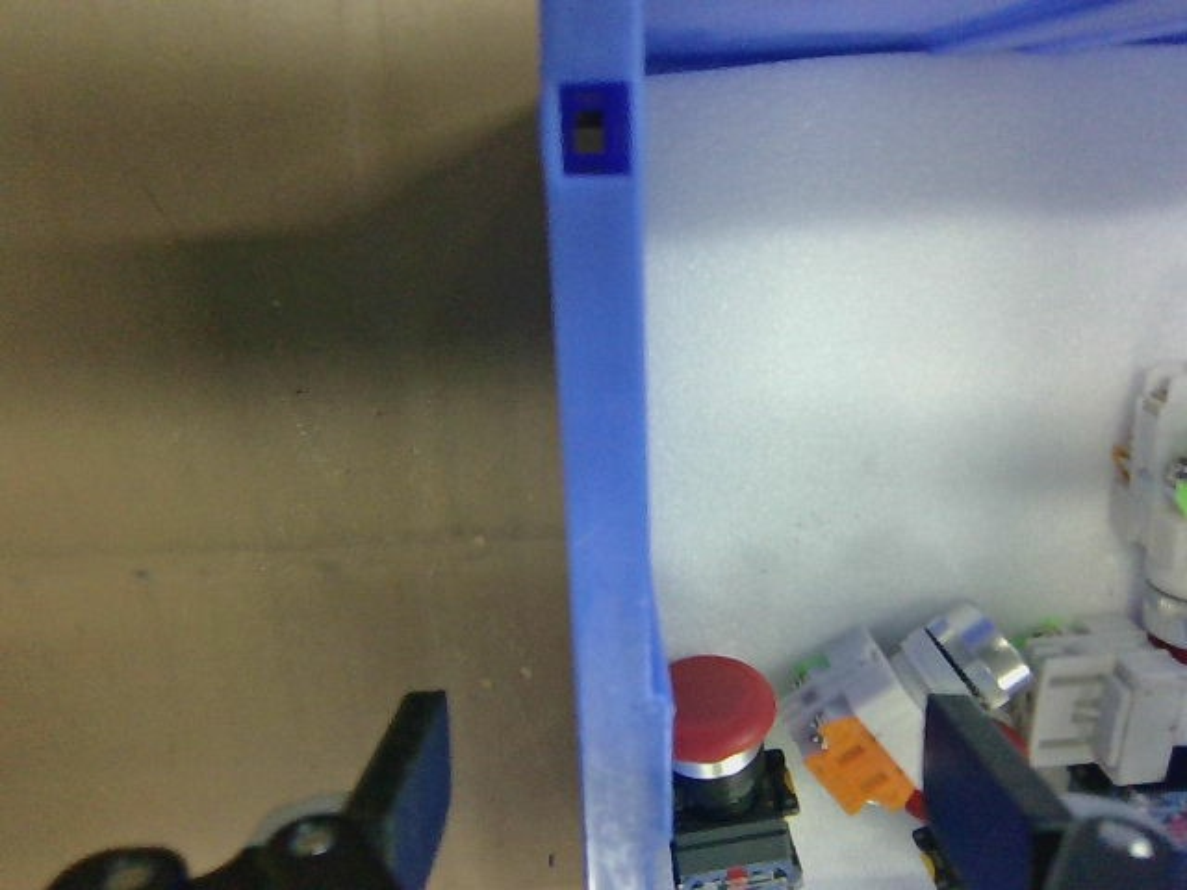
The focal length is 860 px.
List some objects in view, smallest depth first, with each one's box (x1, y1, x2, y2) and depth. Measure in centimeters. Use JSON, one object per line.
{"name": "red push button", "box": [670, 655, 777, 764], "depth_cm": 24.8}
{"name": "white plastic connector", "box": [1022, 616, 1187, 784], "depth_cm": 26.1}

